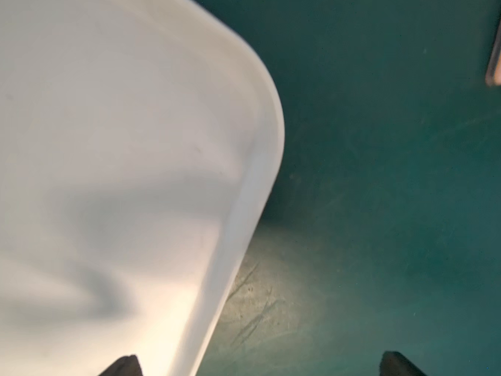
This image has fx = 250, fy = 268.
(1) What about the white tray at column 63, row 129, within 5 centimeters of the jaw tips? Return a boolean.
Solution: false
